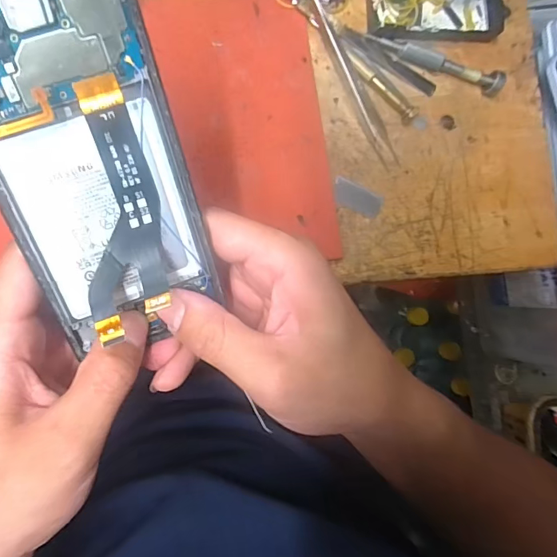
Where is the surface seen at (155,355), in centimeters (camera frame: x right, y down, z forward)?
(-6.0, 3.7, 20.8)

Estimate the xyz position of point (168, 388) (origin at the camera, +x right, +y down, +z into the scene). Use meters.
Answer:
(-0.053, 0.052, 0.209)

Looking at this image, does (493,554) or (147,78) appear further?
(493,554)

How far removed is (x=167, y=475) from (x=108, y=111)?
27.3cm

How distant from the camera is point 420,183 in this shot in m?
0.347

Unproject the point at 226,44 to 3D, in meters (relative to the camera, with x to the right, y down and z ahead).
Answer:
(-0.038, -0.170, 0.306)

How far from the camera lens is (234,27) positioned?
0.307 m

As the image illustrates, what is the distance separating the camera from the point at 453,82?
1.162 feet

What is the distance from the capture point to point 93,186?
165 millimetres

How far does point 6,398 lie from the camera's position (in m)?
0.165

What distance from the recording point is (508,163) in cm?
36.4

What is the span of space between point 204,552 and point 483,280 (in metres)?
0.402

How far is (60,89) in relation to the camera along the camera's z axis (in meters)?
0.147

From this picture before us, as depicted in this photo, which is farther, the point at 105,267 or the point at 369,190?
the point at 369,190

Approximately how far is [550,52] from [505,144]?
100mm

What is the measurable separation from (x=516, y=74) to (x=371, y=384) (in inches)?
11.93

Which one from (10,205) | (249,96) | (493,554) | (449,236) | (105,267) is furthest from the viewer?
(449,236)

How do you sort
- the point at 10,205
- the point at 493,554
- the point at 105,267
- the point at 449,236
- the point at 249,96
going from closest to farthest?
the point at 10,205
the point at 105,267
the point at 493,554
the point at 249,96
the point at 449,236

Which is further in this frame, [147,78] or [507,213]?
[507,213]

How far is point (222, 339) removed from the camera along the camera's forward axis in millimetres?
187

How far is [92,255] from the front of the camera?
0.178m

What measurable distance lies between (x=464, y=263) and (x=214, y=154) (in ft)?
0.664

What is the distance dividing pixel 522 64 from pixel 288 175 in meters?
0.214
